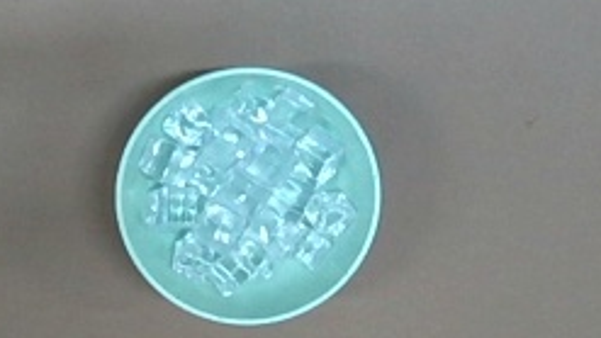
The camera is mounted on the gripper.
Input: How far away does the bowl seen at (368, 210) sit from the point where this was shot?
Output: Somewhere near 48.6 centimetres.
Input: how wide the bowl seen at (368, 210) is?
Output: It's about 13.7 centimetres across.
